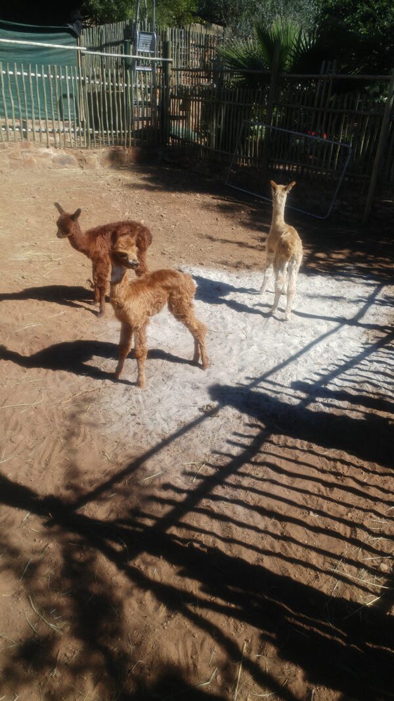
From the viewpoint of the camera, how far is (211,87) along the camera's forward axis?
41.2ft

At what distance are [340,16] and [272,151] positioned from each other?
480 cm

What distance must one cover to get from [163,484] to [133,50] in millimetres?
13856

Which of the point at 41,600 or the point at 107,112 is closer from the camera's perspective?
the point at 41,600

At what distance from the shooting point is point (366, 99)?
9.64 metres

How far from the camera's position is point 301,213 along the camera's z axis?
1070cm

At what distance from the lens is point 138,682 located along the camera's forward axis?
253cm

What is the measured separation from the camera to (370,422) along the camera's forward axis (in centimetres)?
442

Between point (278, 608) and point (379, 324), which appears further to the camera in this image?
point (379, 324)

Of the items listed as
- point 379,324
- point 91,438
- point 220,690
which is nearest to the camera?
point 220,690

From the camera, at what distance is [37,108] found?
43.9 ft

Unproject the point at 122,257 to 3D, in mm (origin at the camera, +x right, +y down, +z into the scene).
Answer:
(-634, -788, 4113)

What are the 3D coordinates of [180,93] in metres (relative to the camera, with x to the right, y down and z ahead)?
(-0.45, -7.20, 13.55)

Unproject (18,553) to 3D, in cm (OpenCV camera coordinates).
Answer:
(-117, 132, 315)

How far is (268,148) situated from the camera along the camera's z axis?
11.3m

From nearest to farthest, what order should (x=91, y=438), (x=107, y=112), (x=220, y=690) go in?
(x=220, y=690) < (x=91, y=438) < (x=107, y=112)

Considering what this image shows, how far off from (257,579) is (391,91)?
364 inches

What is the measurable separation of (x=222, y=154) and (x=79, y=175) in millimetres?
3727

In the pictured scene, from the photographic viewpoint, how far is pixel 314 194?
10.7m

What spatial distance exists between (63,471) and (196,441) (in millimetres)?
1107

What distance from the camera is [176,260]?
7660 mm

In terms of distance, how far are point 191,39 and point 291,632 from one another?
14859 mm

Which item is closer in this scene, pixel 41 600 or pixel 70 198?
pixel 41 600
